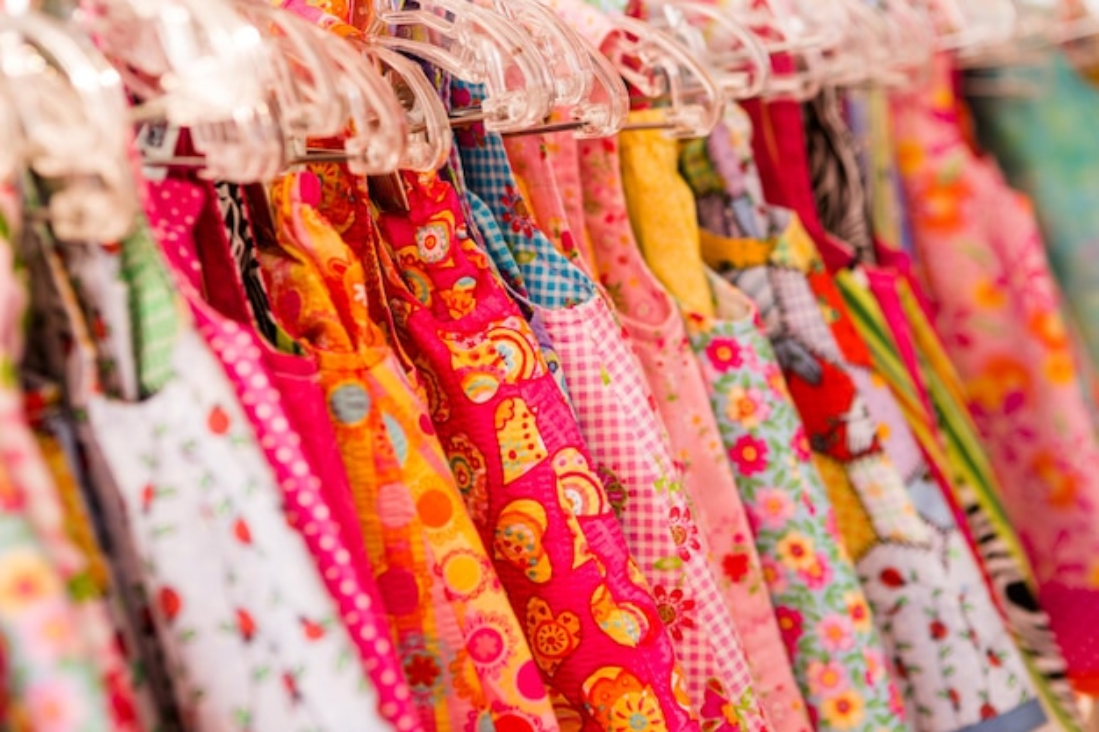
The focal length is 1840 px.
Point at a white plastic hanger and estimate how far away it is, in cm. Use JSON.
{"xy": [666, 78], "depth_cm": 100.4}
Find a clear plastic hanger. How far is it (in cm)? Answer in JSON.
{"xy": [366, 111], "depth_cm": 77.7}
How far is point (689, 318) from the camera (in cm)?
97.5
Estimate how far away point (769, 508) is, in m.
0.977
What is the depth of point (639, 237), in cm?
99.8
